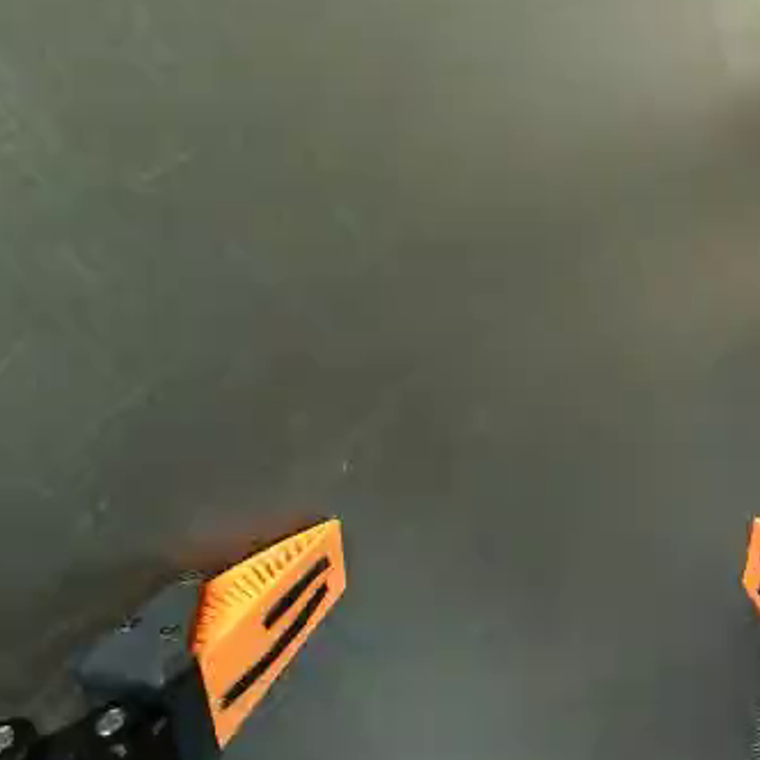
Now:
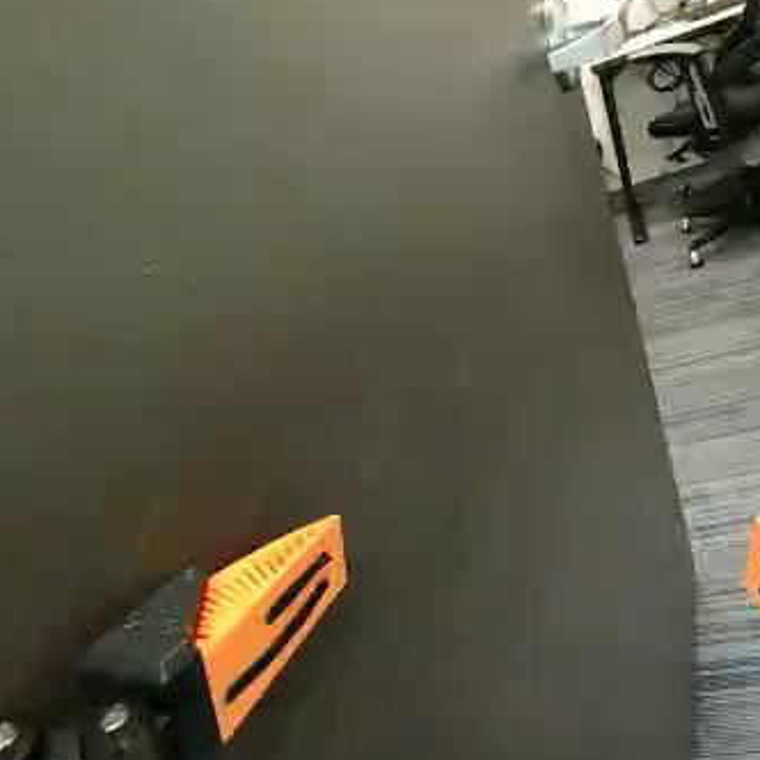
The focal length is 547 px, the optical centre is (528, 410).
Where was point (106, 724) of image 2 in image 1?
on the gripper
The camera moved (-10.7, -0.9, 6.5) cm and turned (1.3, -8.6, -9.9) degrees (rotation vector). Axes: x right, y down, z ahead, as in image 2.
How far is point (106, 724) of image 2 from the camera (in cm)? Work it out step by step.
Same point in image 1: it moves with the camera, so can't triangulate
Depth: about 10.1 cm
